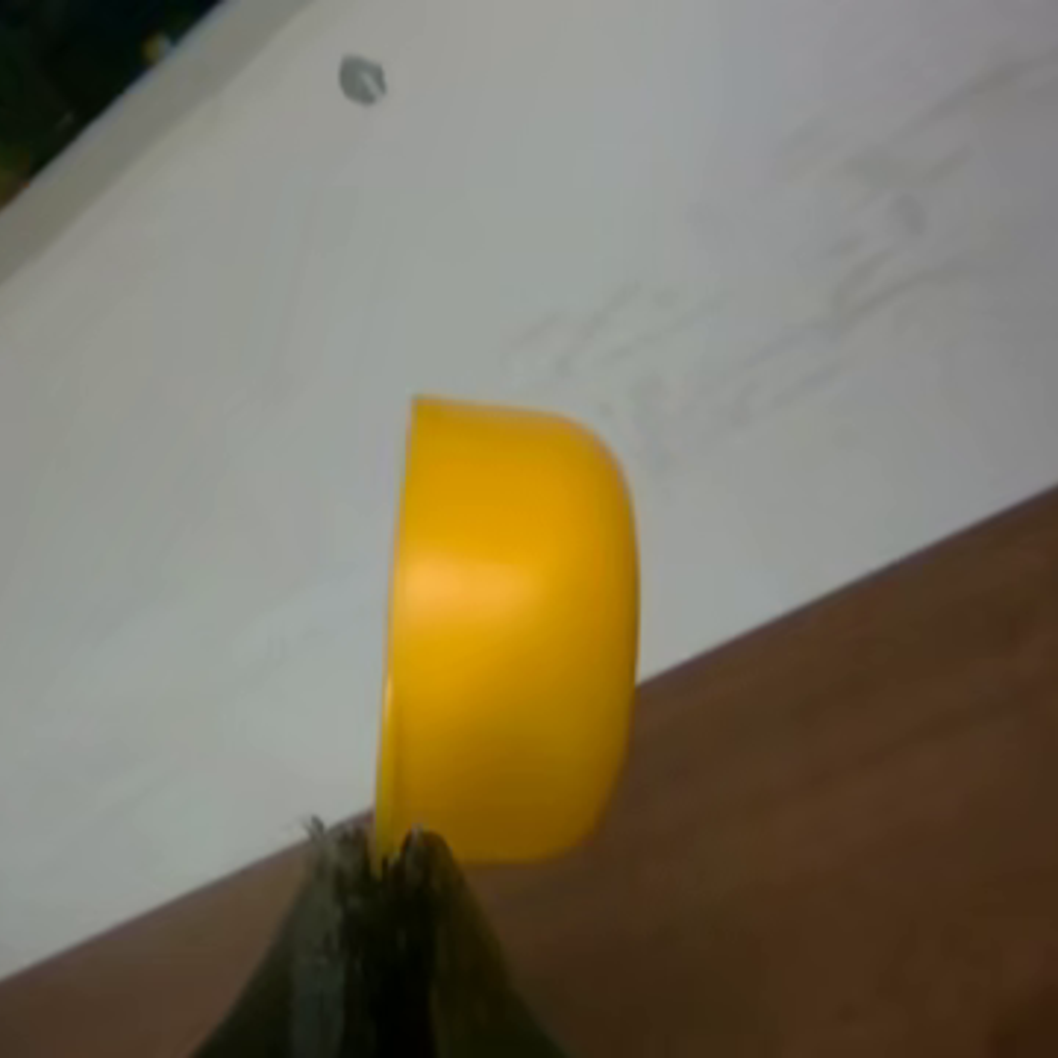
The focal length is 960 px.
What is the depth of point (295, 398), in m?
0.463
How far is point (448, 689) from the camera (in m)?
0.105
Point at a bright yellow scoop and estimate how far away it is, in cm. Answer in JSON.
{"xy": [512, 627], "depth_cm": 10.6}
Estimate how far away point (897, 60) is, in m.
0.369
